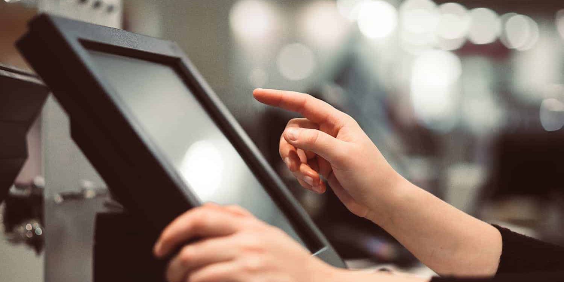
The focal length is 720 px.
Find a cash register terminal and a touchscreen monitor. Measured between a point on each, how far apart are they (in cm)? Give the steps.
Cash register terminal: at (159, 127), depth ≈ 65.8 cm
Touchscreen monitor: at (187, 135), depth ≈ 69.4 cm
Gap across the image ≈ 2.2 cm
Depth gap = 69.4 − 65.8 = 3.6 cm
Total distance = √(gap across the image² + depth gap²) = √(2.2² + 3.6²) = 4.2 cm
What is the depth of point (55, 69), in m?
0.586
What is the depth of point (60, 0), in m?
1.020
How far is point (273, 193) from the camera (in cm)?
77.0
